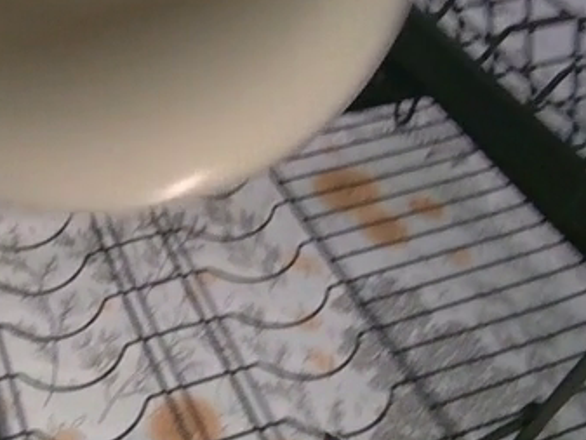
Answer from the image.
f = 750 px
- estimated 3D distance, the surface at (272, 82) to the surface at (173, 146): 1.9 centimetres
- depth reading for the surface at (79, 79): 13.1 centimetres
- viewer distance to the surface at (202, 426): 40.7 centimetres
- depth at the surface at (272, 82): 12.1 centimetres
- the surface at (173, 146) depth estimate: 12.2 centimetres
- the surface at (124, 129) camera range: 12.5 centimetres
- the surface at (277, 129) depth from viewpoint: 11.6 centimetres
